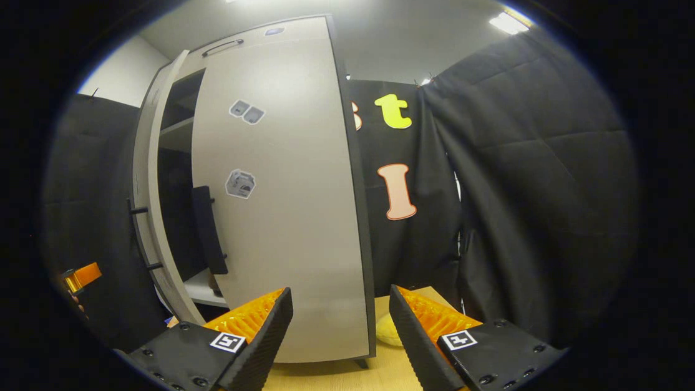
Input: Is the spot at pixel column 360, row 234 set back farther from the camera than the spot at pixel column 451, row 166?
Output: nope
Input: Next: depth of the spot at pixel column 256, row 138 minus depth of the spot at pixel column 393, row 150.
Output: -74.4 centimetres
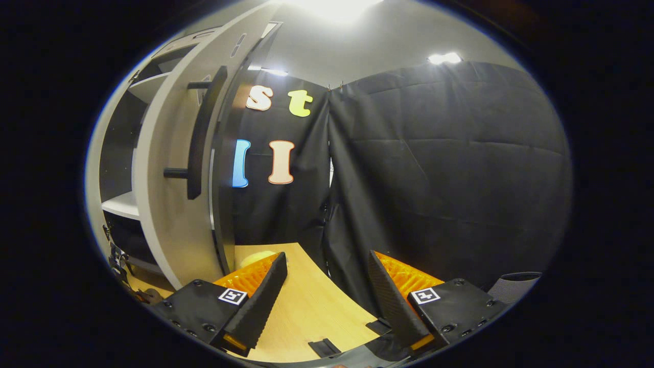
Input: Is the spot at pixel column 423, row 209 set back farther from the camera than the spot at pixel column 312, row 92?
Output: nope
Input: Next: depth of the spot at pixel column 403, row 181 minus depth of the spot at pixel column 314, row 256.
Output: -44.9 centimetres
